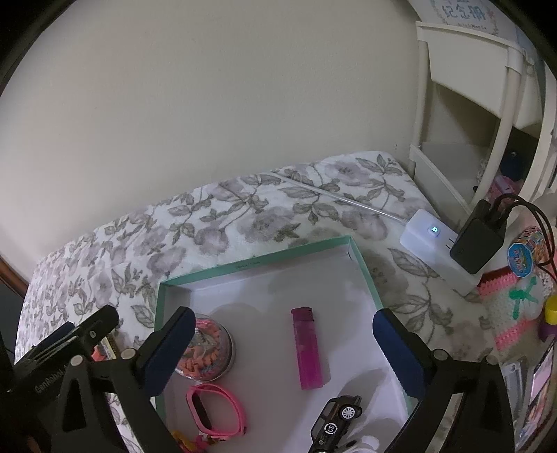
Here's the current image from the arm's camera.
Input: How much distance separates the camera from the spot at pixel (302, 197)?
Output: That's 308 millimeters.
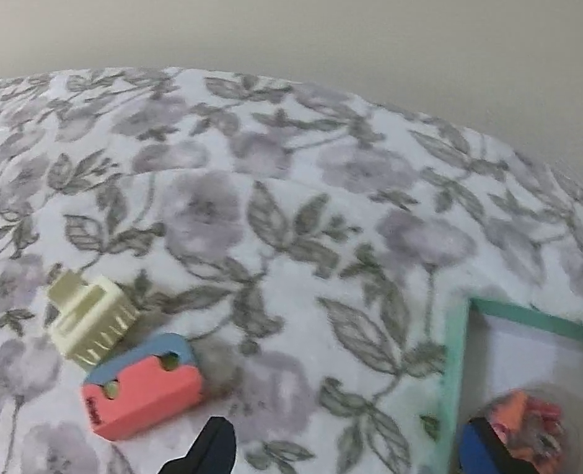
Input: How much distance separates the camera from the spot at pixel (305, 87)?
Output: That's 360 millimeters.
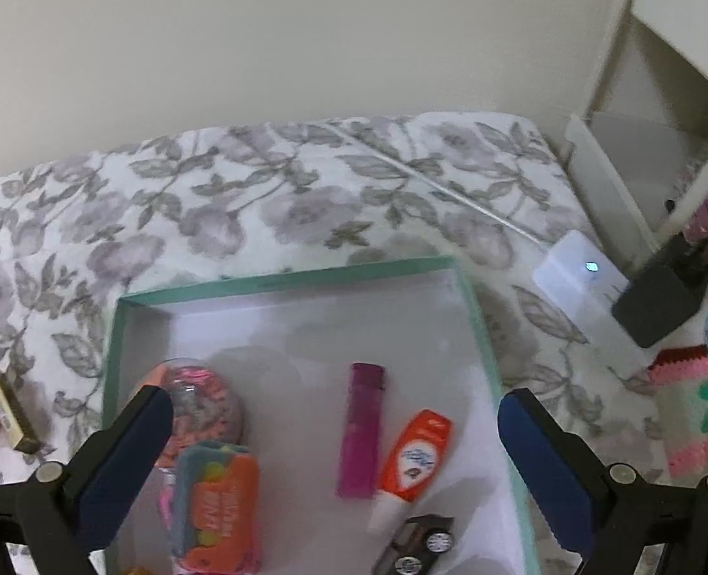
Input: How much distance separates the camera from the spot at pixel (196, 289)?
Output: That's 237 millimeters.
